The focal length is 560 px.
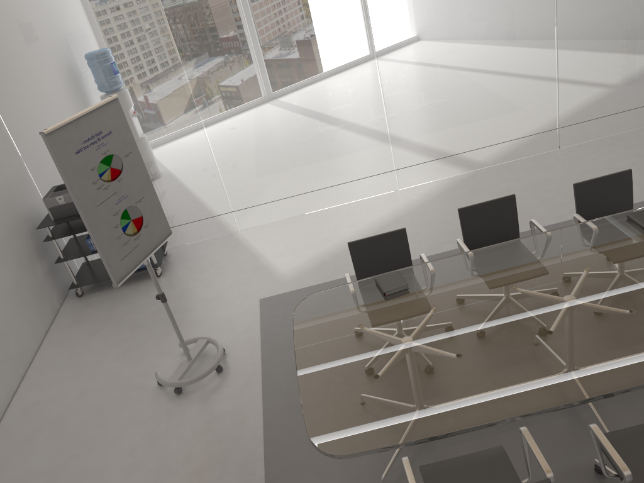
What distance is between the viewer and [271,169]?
19.9ft

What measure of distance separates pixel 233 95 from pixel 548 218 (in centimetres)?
327

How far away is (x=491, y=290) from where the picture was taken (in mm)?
3208

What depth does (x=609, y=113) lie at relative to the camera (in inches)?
244

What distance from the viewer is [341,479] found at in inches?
125

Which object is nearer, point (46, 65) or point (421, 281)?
point (421, 281)

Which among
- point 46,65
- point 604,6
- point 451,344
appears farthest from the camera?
point 604,6

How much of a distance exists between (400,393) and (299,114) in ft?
12.5

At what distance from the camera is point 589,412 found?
3205 mm

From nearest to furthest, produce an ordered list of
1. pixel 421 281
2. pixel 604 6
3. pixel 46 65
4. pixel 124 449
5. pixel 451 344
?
pixel 451 344, pixel 421 281, pixel 124 449, pixel 46 65, pixel 604 6

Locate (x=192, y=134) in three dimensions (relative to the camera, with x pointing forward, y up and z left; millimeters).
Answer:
(5782, 1105, 1346)

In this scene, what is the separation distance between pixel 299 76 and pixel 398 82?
40.5 inches

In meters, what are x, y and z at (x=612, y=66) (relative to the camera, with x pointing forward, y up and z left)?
(5.96, 1.87, -3.10)

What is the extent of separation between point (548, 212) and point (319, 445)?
3.63m

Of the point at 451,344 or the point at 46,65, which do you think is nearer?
the point at 451,344

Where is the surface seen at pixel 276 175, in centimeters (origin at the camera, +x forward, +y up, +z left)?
(609, 72, 50)

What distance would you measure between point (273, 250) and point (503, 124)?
287 centimetres

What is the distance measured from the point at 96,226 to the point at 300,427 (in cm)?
181

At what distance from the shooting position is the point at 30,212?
5616mm

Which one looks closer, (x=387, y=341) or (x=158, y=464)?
(x=387, y=341)

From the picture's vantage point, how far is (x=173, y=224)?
622 cm

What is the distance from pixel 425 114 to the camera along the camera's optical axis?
5.97m

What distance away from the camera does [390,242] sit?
12.9 feet
